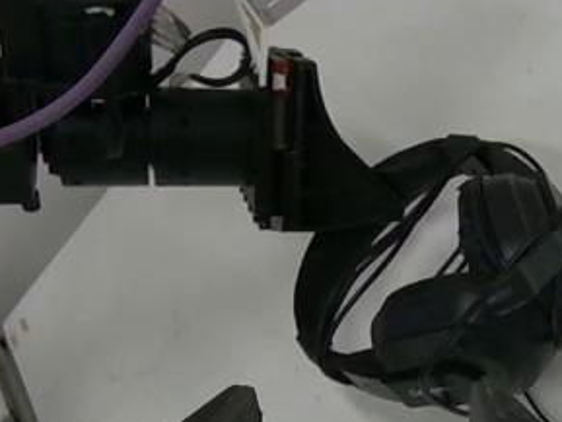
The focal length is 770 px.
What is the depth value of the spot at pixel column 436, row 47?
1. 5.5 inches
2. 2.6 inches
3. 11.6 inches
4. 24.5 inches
4. 24.5 inches

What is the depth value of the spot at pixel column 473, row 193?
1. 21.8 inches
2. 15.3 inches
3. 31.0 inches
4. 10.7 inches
2. 15.3 inches

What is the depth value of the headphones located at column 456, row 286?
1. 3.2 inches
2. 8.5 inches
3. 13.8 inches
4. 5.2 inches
3. 13.8 inches

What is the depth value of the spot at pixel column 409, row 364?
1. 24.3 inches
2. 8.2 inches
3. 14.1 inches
3. 14.1 inches

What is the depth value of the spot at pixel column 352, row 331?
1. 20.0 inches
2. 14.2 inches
1. 20.0 inches

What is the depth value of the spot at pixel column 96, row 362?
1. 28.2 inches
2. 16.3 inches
1. 28.2 inches

